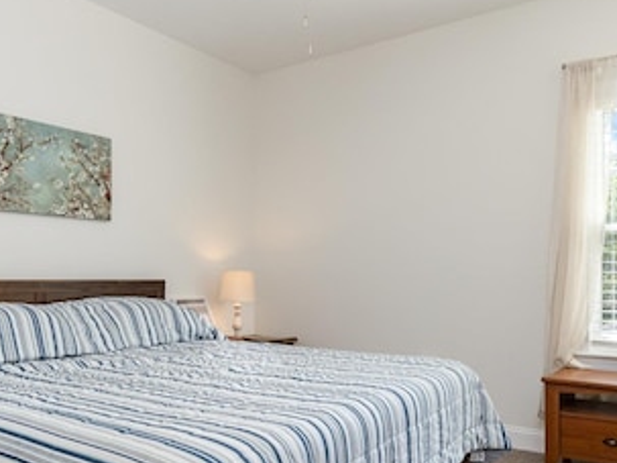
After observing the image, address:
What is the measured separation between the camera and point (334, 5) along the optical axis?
4.00 meters

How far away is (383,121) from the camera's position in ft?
15.2

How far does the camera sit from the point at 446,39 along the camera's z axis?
174 inches

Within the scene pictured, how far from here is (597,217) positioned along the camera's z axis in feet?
12.6

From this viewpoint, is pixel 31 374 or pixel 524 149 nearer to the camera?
pixel 31 374

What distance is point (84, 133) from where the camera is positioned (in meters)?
3.71

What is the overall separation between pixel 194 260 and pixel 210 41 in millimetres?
1616

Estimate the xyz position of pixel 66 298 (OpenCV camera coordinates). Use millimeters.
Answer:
(-1449, 400, 3455)

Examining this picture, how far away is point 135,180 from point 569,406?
297cm

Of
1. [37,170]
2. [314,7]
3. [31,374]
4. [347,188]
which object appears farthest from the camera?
[347,188]

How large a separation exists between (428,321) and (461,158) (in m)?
1.13

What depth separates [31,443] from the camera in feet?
5.12

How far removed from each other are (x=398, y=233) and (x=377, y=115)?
0.89 m

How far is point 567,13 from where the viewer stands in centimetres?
404

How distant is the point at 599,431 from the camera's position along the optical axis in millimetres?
3280

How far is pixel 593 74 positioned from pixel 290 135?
7.12 ft

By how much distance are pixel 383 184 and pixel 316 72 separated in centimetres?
111

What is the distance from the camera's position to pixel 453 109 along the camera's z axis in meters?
4.37

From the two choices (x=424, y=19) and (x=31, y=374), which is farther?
(x=424, y=19)

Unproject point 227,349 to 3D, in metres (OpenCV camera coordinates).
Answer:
(-0.46, 0.66, 3.30)

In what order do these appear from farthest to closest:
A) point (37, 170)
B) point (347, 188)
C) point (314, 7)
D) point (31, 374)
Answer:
point (347, 188), point (314, 7), point (37, 170), point (31, 374)

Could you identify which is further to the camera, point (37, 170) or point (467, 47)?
point (467, 47)

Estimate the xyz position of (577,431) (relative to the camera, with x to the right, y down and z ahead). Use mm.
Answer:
(1380, 1053, 3337)
